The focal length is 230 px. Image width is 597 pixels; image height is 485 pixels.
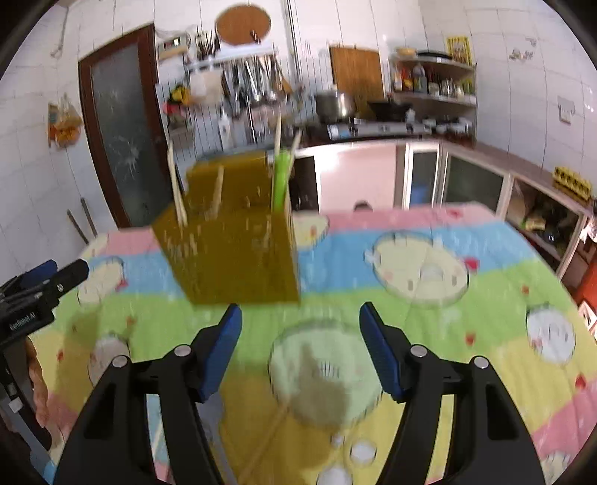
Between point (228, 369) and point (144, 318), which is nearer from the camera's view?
point (228, 369)

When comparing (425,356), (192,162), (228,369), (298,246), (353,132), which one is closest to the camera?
(425,356)

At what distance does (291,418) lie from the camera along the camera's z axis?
0.160m

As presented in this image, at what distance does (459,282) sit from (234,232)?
0.927ft

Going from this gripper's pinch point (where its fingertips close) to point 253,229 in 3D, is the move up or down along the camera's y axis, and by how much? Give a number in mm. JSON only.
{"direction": "up", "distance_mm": 51}

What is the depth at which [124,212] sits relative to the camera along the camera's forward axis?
1.378m

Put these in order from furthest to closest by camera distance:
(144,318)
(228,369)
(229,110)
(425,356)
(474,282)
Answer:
(229,110) > (144,318) > (474,282) > (228,369) > (425,356)

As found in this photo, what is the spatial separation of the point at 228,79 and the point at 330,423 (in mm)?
1609

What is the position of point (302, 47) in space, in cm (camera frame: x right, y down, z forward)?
(1.7, -135.0, 114.5)

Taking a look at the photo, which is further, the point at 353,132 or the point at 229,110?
the point at 229,110

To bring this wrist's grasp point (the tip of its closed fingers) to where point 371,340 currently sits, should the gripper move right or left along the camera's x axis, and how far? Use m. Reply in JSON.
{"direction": "right", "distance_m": 0.032}

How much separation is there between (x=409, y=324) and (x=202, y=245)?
0.240 meters

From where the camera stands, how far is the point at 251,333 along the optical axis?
0.797 feet

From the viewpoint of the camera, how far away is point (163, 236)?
0.727ft

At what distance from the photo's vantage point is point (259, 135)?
138.1cm

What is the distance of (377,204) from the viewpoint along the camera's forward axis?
1395 mm

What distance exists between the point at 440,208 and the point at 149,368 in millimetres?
497

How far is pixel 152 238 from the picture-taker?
452mm

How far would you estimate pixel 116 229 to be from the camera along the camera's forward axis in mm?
1399

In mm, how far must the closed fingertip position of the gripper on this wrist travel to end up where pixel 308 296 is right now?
156

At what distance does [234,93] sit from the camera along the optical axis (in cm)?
117.6

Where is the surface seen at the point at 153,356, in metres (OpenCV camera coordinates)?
(-0.180, 0.137, 0.217)

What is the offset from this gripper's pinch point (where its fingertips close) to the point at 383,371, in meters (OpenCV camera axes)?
(0.032, 0.013, -0.053)

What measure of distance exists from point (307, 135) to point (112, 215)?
1.581 meters

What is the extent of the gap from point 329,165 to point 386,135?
0.413m

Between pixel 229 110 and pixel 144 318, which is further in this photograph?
pixel 229 110

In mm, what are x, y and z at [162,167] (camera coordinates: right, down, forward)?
(-958, -542, 1343)
